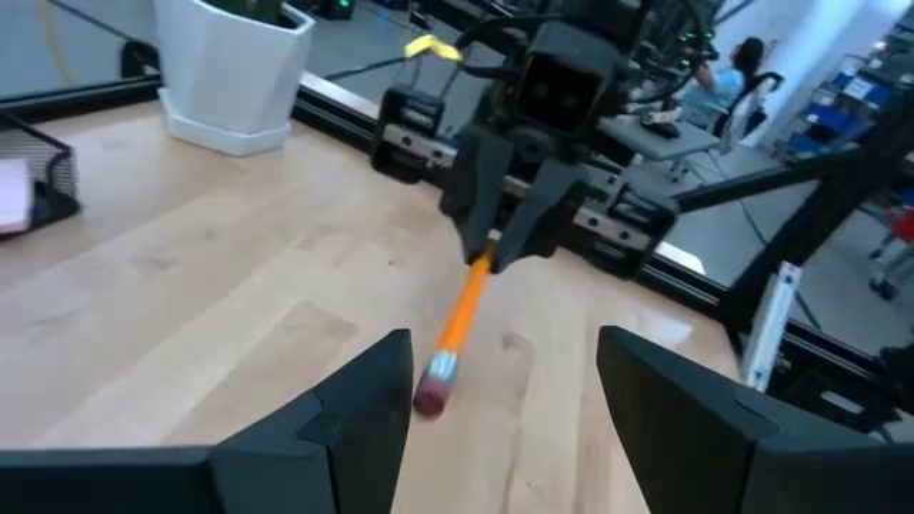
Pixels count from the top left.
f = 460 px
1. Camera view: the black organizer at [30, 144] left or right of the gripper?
My answer: left.
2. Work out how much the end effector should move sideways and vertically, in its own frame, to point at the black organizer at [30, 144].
Move the gripper 32.0 cm to the left and 2.2 cm up.
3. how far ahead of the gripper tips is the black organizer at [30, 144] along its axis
Roughly 24.0 cm ahead of the tips.
